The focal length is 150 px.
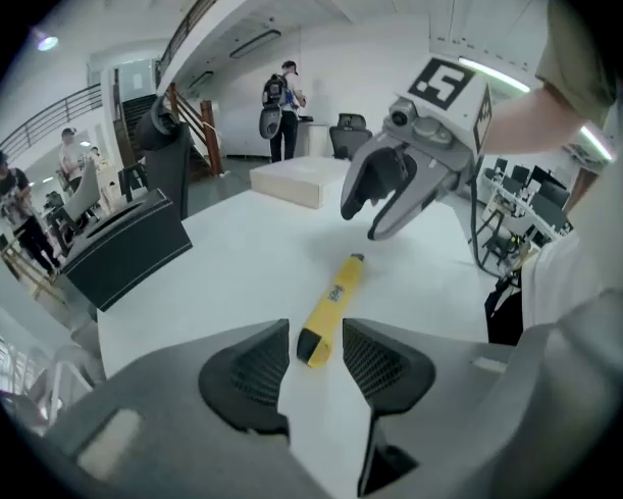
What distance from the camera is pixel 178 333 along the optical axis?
0.424 ft

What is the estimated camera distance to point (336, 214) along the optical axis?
329 millimetres

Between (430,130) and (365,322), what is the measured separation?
17.5 cm

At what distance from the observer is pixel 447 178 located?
0.11 m

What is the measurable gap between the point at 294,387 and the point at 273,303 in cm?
9.0

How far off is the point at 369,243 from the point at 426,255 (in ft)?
0.35

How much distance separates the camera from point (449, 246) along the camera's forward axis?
0.842ft

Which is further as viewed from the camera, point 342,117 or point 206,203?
point 206,203

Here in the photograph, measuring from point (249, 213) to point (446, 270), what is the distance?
1.316 ft

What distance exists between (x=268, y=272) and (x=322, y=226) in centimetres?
14.3

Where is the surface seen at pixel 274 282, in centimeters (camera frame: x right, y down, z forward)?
(-4.8, 4.3, 19.5)

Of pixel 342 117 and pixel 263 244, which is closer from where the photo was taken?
pixel 263 244

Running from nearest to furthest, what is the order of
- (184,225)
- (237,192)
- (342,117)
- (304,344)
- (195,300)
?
1. (304,344)
2. (195,300)
3. (184,225)
4. (342,117)
5. (237,192)

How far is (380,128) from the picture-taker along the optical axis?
1734 mm

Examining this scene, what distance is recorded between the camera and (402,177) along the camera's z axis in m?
0.17

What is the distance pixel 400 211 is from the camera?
12.7 centimetres

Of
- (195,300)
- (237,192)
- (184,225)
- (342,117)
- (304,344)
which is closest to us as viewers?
(304,344)

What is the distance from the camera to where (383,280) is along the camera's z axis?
19.9cm

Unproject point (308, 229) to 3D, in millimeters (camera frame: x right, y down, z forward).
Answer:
(-6, -39, 287)

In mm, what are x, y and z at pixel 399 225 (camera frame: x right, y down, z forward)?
(83, -23, 133)

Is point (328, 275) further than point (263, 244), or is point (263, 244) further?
point (263, 244)

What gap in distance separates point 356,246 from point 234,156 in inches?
194.16

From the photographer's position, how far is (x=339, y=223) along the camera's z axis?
30.2 centimetres
